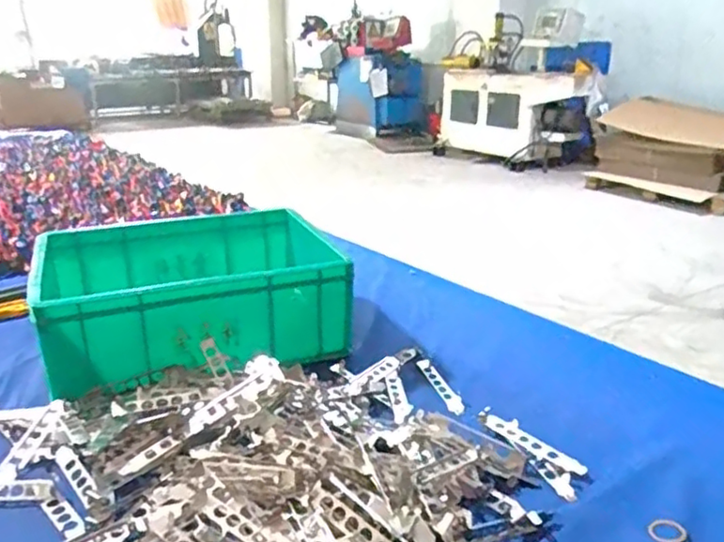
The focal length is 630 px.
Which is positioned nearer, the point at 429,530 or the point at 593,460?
the point at 429,530

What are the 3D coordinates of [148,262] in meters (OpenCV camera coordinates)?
(-0.356, -0.015, 1.041)

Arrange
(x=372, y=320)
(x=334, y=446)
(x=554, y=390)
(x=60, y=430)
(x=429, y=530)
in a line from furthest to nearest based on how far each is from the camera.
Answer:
1. (x=372, y=320)
2. (x=554, y=390)
3. (x=60, y=430)
4. (x=334, y=446)
5. (x=429, y=530)

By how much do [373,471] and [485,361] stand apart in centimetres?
34.3

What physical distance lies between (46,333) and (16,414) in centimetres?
10.1

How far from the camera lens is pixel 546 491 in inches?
24.86

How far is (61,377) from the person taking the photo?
2.563 ft

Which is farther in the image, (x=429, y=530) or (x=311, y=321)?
(x=311, y=321)

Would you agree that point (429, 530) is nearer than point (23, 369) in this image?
Yes

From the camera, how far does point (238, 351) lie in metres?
0.842

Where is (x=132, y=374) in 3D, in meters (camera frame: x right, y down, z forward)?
(-0.292, 0.132, 0.795)

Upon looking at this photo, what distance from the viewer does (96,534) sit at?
0.562 meters

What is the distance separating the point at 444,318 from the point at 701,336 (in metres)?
2.018

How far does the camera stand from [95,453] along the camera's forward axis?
0.649 meters

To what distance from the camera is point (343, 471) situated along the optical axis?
0.600 m

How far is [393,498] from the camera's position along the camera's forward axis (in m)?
0.575

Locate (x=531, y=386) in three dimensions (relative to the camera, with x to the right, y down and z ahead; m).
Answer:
(0.220, 0.151, 0.829)

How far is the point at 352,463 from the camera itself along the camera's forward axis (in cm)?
60.9

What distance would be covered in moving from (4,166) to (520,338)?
6.549 feet

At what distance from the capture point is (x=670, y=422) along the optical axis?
75.0 centimetres

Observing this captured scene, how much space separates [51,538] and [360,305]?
1.985 feet

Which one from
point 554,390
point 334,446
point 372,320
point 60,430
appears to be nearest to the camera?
point 334,446

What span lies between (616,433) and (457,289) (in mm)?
464
